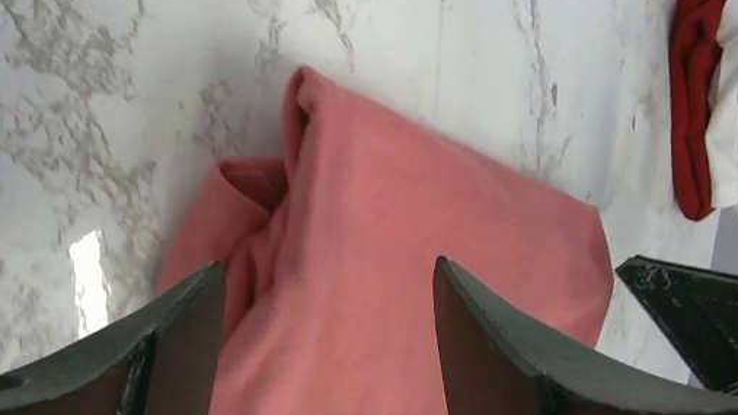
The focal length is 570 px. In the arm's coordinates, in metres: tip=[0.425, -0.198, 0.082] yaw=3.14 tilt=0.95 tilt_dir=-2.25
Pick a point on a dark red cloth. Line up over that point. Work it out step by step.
Dark red cloth: pixel (695, 53)
Where the gripper would land: (214, 235)
Error right in the picture ≈ 0.417 m
Error up in the picture ≈ 0.076 m
Picture right, in the arm's axes = (cos(yaw), sin(yaw)) = (cos(3.14), sin(3.14)) = (-1.000, 0.002)
Picture up, in the arm's axes = (-sin(yaw), cos(yaw)) = (-0.002, -1.000)
Move = error right * picture right + error up * picture up = 0.417 * (-1.000, 0.002) + 0.076 * (-0.002, -1.000) = (-0.417, -0.075) m
New position = tip + move = (0.425, -0.198) + (-0.417, -0.075) = (0.008, -0.273) m
Distance to move = sqrt((-0.417)^2 + (-0.075)^2) = 0.424 m
Lined up before moving (within 0.02 m)? 0.424 >= 0.02, so no
